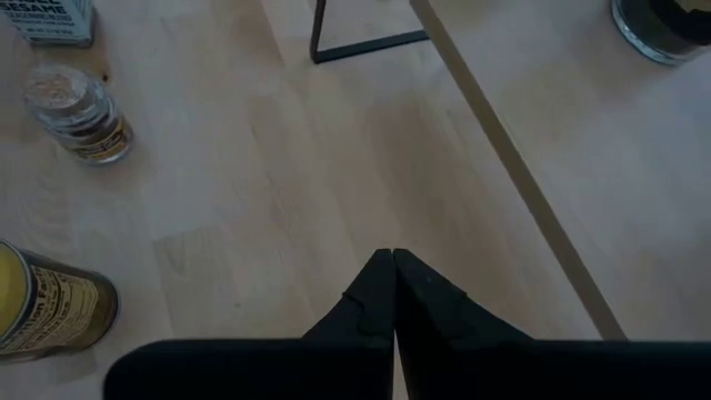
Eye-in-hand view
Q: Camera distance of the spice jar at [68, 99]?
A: I'd estimate 19.8 centimeters.
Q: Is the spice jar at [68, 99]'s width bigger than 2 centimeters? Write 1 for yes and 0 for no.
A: 1
